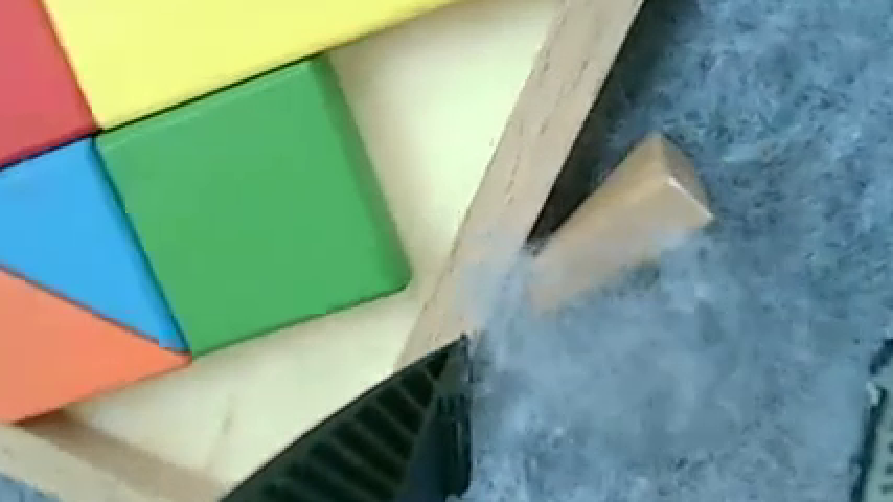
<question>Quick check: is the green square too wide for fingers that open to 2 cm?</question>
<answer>yes</answer>
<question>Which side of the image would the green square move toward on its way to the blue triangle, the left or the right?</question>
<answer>left</answer>
